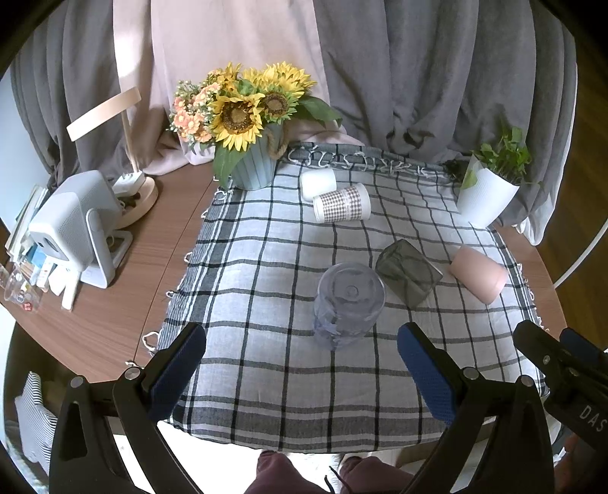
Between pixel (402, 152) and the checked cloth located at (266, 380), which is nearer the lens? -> the checked cloth located at (266, 380)
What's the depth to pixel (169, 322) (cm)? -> 30.4 centimeters
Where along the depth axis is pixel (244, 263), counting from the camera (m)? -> 0.374 meters
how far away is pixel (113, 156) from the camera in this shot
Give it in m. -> 0.534 meters
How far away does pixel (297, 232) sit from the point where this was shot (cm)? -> 42.2 centimeters
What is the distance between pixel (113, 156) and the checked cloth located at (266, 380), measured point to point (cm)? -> 81.0 centimeters
